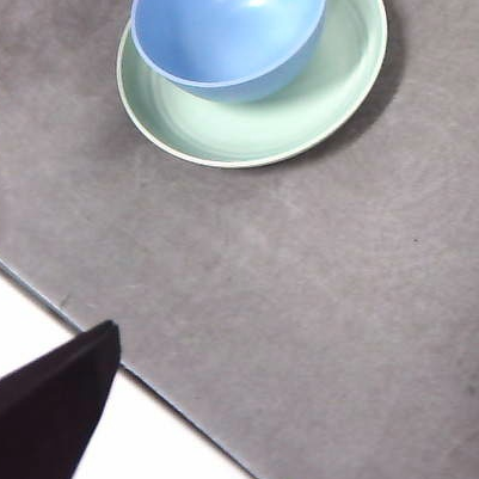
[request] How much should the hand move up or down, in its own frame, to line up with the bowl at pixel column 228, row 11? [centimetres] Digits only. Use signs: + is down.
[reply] -6.3
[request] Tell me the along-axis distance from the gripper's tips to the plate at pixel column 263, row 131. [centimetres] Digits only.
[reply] 27.4
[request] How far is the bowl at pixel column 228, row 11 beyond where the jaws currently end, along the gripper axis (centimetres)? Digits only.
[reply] 33.4
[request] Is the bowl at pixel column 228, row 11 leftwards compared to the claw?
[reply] yes
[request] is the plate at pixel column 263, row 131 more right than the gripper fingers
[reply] no
